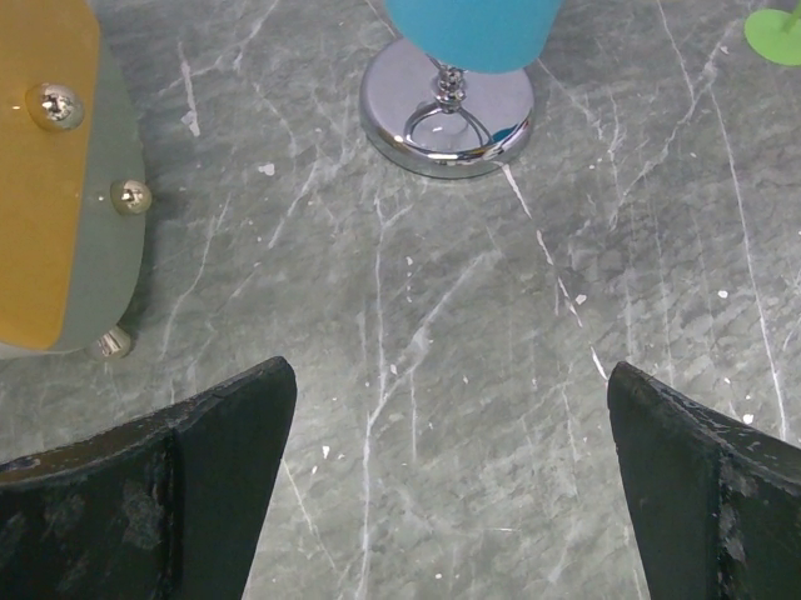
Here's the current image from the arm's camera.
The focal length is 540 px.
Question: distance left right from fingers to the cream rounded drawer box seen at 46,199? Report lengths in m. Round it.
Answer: Left 0.20 m.

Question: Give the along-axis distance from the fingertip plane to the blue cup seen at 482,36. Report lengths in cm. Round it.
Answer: 15 cm.

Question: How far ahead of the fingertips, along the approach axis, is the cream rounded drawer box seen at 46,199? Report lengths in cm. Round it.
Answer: 12 cm.

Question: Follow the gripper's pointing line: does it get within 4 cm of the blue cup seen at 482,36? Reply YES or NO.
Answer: YES.

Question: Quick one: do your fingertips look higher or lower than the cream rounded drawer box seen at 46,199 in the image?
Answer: Lower.

